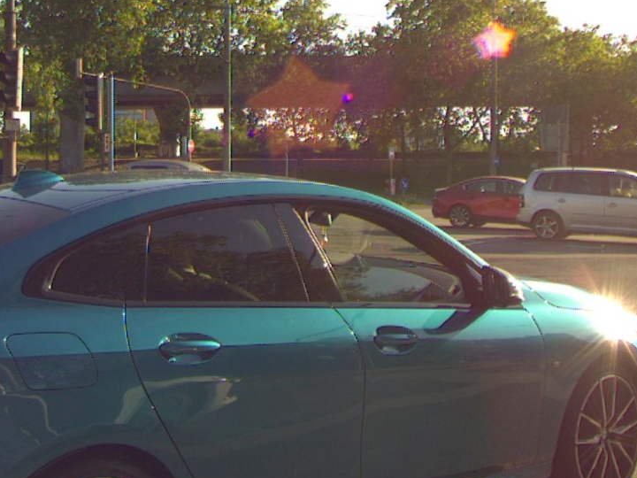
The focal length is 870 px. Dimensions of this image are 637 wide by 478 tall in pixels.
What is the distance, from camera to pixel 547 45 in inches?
2923

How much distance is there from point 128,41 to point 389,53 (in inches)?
1115

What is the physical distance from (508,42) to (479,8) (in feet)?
13.2

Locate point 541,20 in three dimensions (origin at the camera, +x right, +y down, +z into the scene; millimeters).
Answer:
(16867, -16306, 71083)

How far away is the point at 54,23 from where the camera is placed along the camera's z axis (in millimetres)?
45694

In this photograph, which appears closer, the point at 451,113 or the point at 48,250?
the point at 48,250

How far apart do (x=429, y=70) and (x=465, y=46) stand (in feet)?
10.4

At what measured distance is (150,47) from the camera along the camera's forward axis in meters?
54.2

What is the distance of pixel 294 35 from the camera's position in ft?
250

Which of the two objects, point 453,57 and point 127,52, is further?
point 453,57

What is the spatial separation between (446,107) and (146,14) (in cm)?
2691

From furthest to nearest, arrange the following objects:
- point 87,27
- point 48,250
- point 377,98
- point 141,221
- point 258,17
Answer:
point 377,98, point 258,17, point 87,27, point 141,221, point 48,250

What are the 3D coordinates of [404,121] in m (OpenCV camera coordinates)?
(6.64, -9.01, 71.65)

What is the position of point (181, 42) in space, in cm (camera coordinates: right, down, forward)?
(-900, -1243, 5660)

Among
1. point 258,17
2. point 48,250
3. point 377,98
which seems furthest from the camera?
point 377,98

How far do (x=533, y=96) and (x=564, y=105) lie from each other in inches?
104

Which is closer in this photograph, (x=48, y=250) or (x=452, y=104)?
(x=48, y=250)

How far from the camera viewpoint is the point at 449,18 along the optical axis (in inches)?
2669

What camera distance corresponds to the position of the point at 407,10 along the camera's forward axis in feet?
247

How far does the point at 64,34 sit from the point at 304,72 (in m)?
29.3

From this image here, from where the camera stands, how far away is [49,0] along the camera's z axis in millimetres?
44166

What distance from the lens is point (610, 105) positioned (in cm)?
7023

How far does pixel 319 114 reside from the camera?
74.7m
